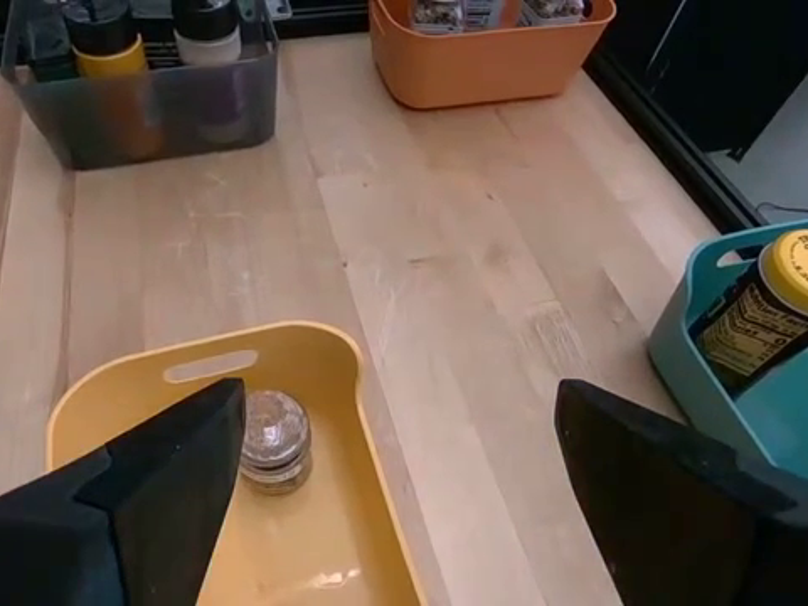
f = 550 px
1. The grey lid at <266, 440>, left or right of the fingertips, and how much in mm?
50 mm to the left
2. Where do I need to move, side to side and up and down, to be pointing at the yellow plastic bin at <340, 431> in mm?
16 mm to the left and 117 mm down
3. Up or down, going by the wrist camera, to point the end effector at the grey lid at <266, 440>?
down
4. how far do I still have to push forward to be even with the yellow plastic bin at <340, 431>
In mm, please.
approximately 164 mm
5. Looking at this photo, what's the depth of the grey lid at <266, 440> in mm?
approximately 257 mm
